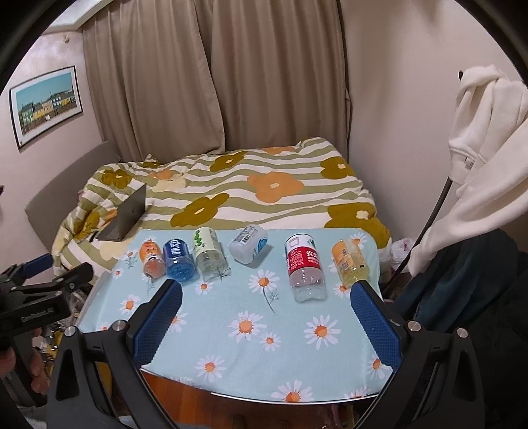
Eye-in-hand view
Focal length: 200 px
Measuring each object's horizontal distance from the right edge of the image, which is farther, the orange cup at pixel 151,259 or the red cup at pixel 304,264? The orange cup.
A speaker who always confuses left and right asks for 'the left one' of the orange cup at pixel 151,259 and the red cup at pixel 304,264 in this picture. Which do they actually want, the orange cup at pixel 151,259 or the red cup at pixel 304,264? The red cup.
